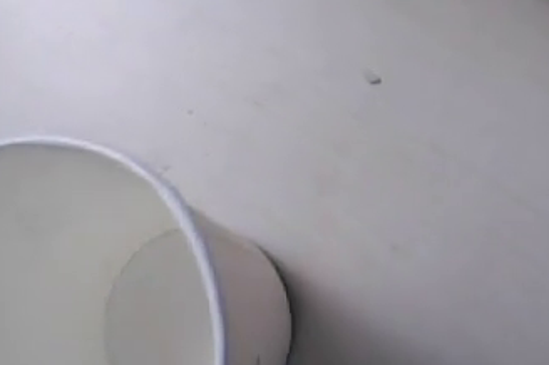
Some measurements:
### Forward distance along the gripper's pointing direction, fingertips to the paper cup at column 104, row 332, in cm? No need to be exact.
10

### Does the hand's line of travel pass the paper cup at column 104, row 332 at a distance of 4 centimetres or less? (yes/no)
no

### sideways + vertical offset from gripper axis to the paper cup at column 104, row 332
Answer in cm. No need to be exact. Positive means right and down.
[-4, 7]

